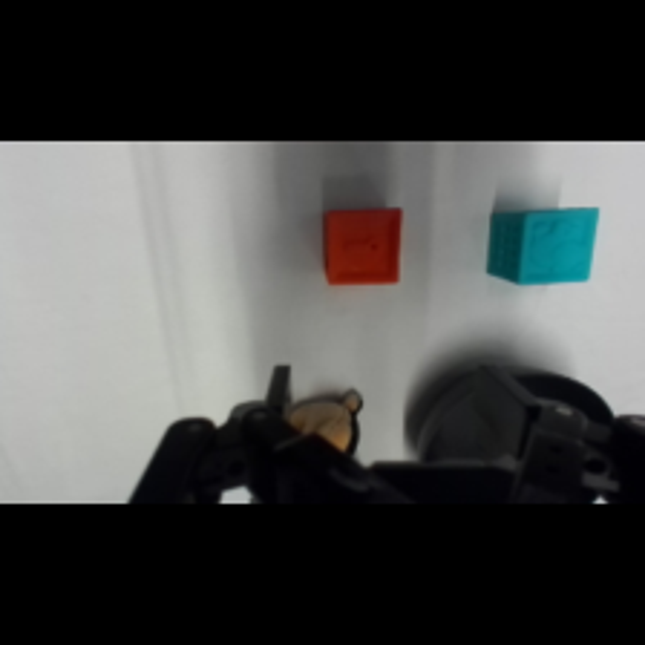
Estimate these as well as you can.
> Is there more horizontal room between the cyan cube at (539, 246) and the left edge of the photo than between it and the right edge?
Yes.
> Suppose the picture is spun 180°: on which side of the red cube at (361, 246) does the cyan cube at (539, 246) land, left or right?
Left.
